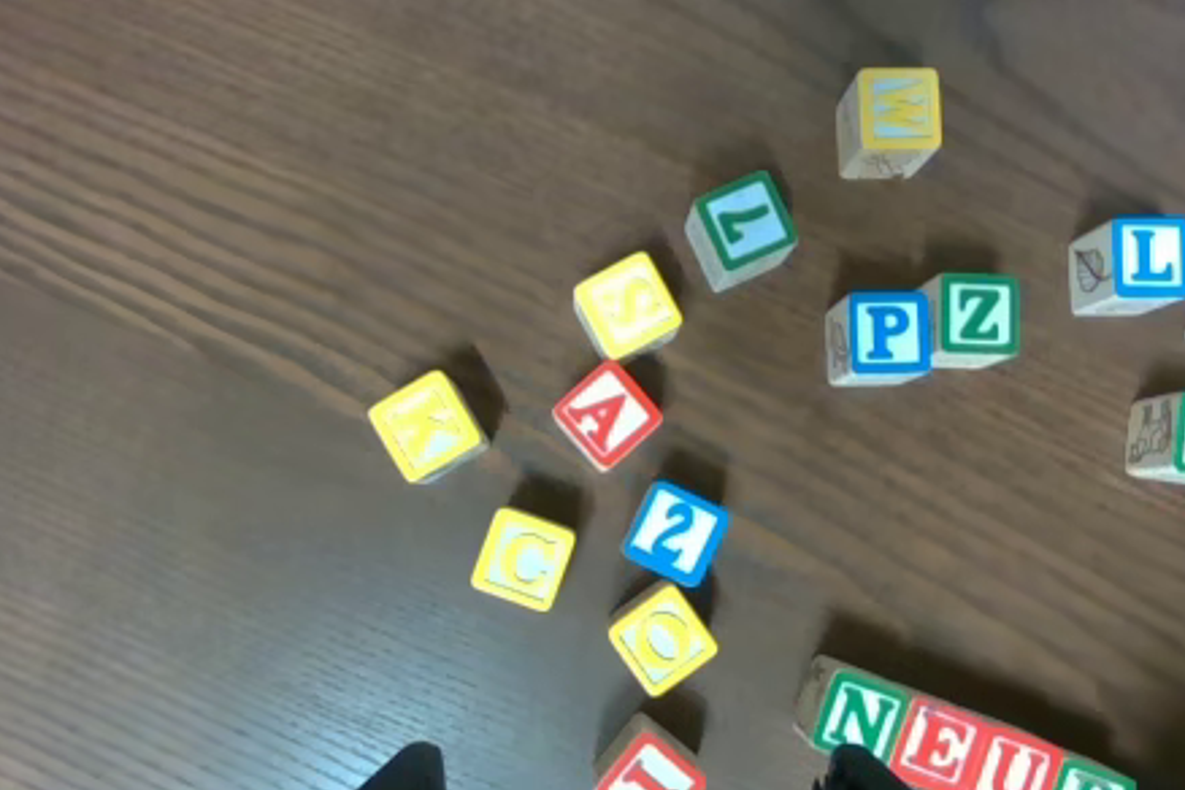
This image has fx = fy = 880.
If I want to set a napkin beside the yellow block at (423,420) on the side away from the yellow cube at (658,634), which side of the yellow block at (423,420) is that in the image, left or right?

left

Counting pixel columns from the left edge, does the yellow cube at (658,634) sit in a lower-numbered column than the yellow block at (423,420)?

no

